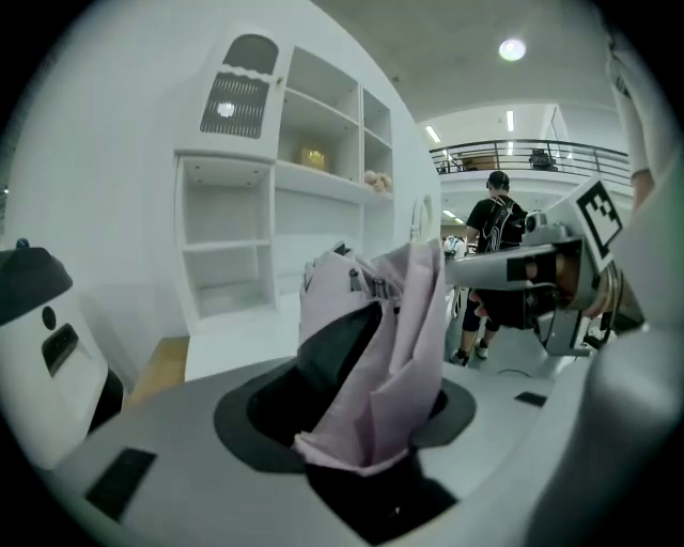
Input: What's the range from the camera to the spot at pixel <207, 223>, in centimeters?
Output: The camera is 51 centimeters from the spot at pixel <207, 223>.
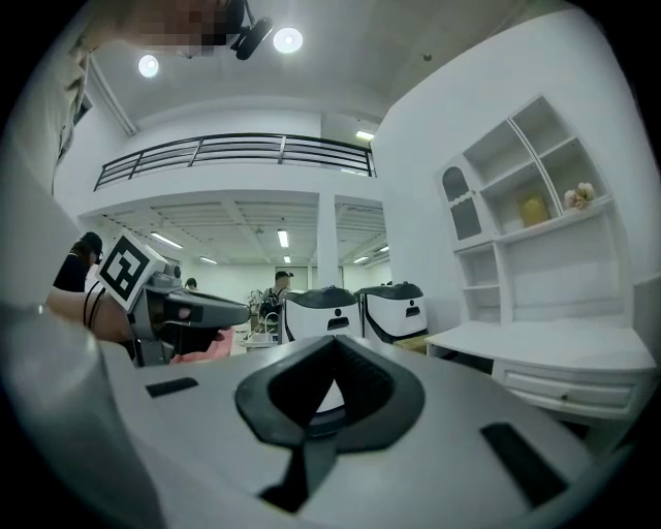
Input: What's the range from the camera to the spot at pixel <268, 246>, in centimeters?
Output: The camera is 458 centimeters from the spot at pixel <268, 246>.
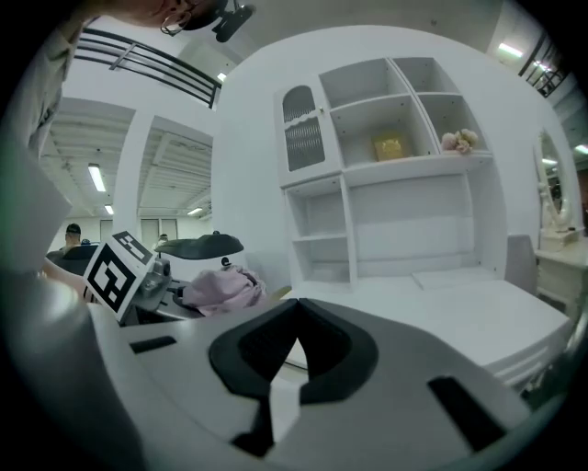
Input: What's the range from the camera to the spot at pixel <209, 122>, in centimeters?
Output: The camera is 133 centimeters from the spot at pixel <209, 122>.
